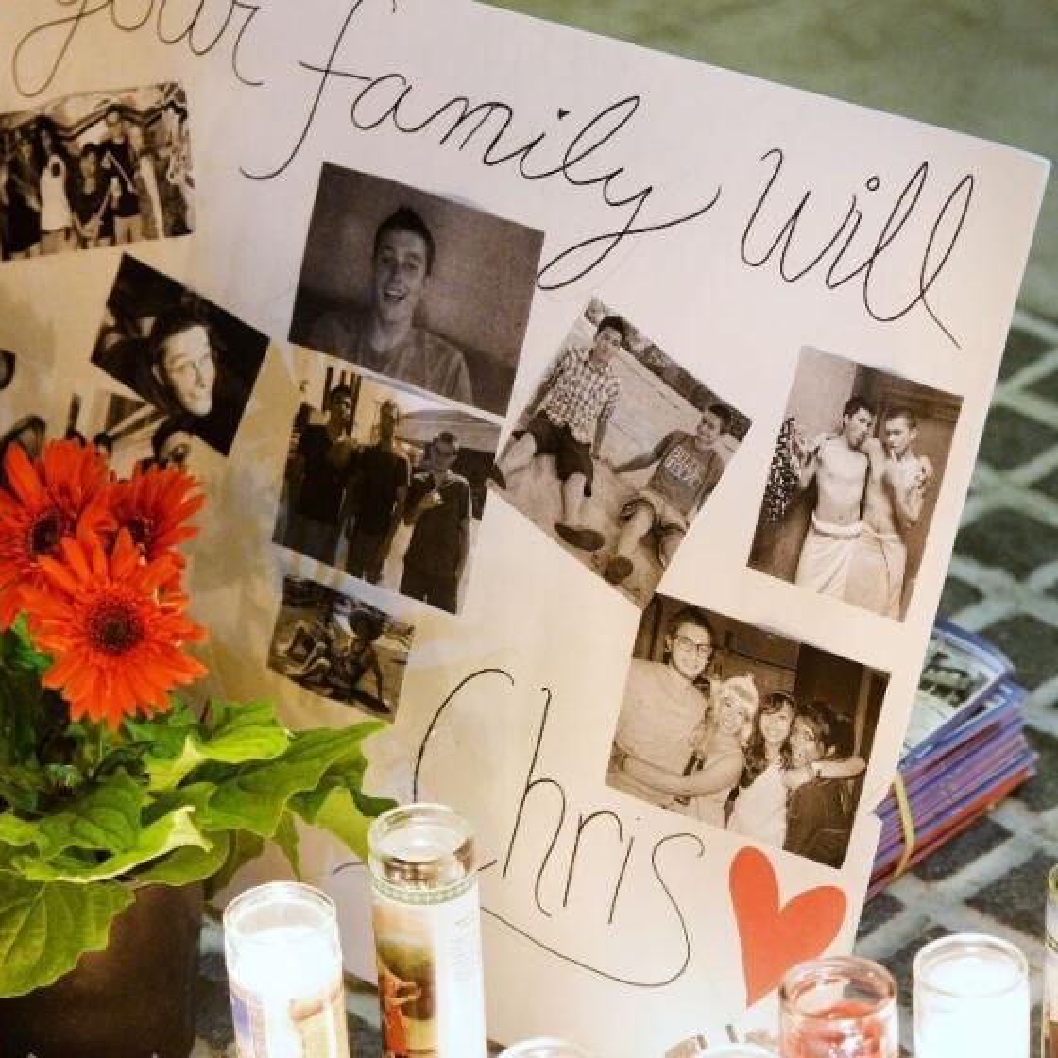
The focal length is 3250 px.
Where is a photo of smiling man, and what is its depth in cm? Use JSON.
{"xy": [416, 288], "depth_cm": 192.6}
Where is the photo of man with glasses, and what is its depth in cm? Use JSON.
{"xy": [664, 705], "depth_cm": 187.6}
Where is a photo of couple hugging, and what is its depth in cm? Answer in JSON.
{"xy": [745, 730], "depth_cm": 186.2}
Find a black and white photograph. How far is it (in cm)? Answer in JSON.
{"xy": [618, 450], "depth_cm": 186.5}
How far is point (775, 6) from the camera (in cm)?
348.4
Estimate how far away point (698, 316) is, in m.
1.825
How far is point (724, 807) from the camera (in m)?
1.874
